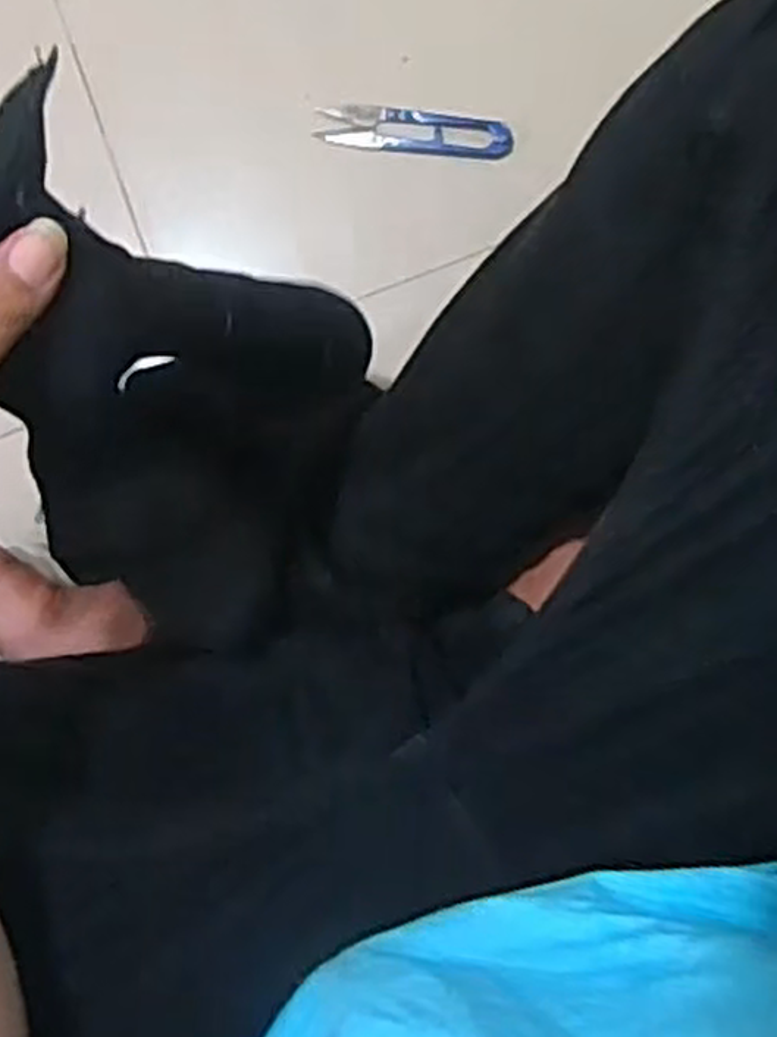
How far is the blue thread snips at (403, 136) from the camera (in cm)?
67.8
